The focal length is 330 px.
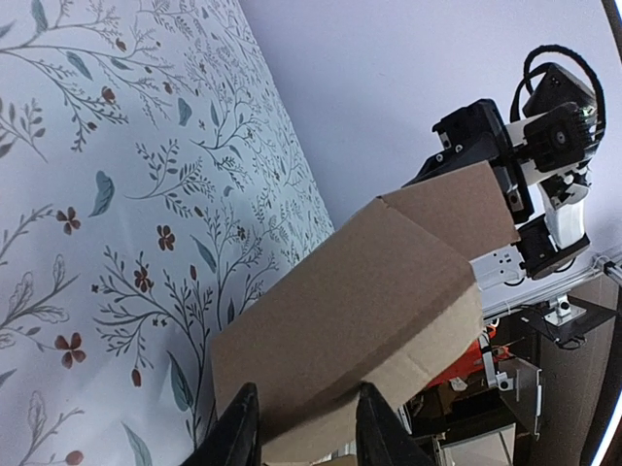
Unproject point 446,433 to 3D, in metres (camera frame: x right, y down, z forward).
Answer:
(1.592, 2.364, 3.078)

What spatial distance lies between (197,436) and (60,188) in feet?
0.456

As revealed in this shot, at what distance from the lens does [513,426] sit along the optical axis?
2.868 meters

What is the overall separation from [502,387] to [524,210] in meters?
0.885

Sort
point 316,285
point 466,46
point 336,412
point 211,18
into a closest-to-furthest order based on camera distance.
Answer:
point 336,412, point 316,285, point 211,18, point 466,46

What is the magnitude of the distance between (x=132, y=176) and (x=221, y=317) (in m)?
0.107

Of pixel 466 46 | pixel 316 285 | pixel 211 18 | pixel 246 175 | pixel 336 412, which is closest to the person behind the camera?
pixel 336 412

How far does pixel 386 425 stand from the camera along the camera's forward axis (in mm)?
67

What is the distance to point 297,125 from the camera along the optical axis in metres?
0.729

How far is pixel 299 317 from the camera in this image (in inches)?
4.95

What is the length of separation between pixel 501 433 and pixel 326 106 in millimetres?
3995

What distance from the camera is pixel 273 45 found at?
676mm

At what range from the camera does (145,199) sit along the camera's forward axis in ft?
0.570

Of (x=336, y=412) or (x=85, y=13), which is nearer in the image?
(x=336, y=412)

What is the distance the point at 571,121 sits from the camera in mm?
141

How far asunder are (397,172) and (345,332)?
67.6 cm

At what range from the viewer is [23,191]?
97 mm

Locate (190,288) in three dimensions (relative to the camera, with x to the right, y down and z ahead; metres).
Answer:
(-0.071, 0.037, 0.190)

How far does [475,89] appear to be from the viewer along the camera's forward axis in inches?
25.66

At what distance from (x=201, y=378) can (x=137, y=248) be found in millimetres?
80

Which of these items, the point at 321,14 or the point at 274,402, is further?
the point at 321,14

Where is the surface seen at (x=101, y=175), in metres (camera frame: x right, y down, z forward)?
(-0.105, -0.027, 0.144)

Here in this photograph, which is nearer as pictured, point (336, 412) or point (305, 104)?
point (336, 412)
